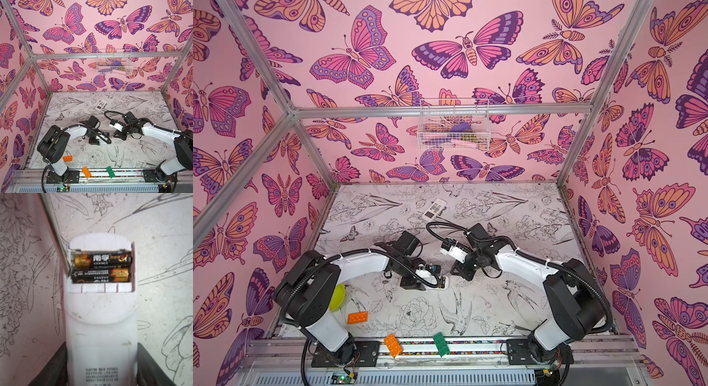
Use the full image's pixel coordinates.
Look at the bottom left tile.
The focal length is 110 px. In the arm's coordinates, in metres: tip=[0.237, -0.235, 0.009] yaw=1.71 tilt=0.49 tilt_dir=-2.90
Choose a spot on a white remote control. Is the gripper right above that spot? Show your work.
White remote control: at (100, 323)
Spot straight below the gripper: (101, 349)
Error right in the picture ~ 0.001 m
Error up in the picture ~ 0.026 m
Picture right, in the arm's axes = (cos(yaw), sin(yaw)) = (cos(1.71), sin(1.71)) = (-0.139, 0.990)
Picture up, in the arm's axes = (-sin(yaw), cos(yaw)) = (-0.990, -0.139)
Move = error right * picture right + error up * picture up = 0.001 * (-0.139, 0.990) + 0.026 * (-0.990, -0.139) = (-0.026, -0.003) m
Goal = tip + move = (0.237, -0.235) + (-0.026, -0.003) = (0.211, -0.238) m
Length of the move = sqrt((-0.026)**2 + (-0.003)**2) = 0.026 m
Lined up (within 0.02 m)? 0.026 >= 0.02, so no
